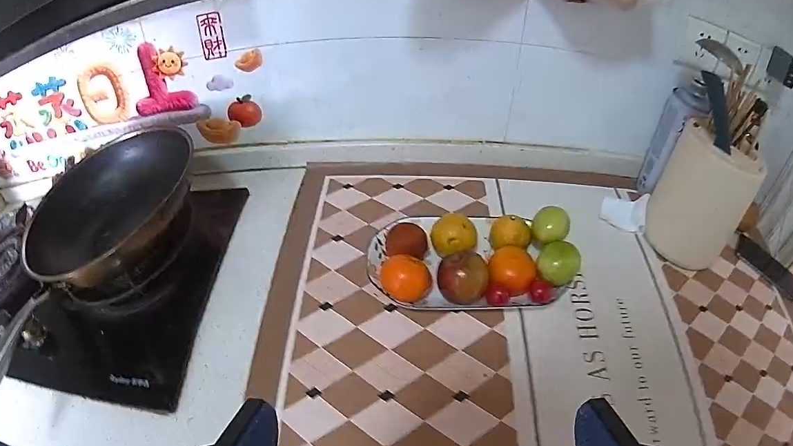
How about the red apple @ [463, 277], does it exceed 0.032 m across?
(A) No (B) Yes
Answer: B
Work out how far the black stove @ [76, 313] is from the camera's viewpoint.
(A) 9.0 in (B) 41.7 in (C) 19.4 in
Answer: C
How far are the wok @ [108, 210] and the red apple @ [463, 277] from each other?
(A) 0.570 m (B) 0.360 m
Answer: A
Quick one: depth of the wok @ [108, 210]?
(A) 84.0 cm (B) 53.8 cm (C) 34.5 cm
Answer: B
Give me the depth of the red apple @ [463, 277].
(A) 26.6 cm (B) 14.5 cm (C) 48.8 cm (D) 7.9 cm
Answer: C
